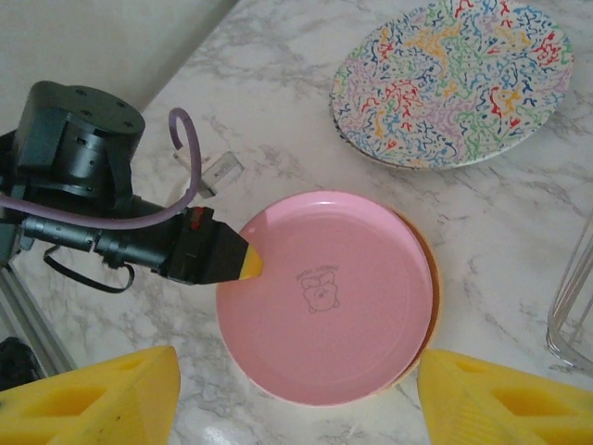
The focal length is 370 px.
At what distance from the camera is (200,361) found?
395 millimetres

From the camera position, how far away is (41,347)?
490 millimetres

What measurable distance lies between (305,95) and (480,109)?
0.234 metres

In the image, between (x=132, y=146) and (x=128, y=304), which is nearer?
(x=132, y=146)

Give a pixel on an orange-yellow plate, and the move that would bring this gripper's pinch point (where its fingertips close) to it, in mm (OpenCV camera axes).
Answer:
(435,278), offset (121, 10, 224)

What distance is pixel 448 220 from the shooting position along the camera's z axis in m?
0.364

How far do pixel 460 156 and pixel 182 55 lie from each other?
0.614 m

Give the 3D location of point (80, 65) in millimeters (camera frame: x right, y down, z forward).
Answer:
(-369, -273, 616)

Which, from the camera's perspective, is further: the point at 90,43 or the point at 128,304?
the point at 90,43

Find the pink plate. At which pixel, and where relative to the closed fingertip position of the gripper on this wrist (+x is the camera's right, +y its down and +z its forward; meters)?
[329,297], offset (0.031, 0.032, 0.256)

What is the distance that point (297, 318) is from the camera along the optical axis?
0.348 meters

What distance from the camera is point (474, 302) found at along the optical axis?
0.323 m

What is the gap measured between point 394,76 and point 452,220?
202 millimetres

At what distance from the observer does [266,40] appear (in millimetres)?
610

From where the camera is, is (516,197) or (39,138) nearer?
(39,138)

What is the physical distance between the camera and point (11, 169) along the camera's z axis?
9.41 inches

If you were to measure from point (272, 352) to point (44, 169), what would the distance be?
0.235 metres

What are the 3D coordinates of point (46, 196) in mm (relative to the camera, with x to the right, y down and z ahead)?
(-174, -21, 252)

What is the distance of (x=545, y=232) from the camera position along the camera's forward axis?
0.327 metres
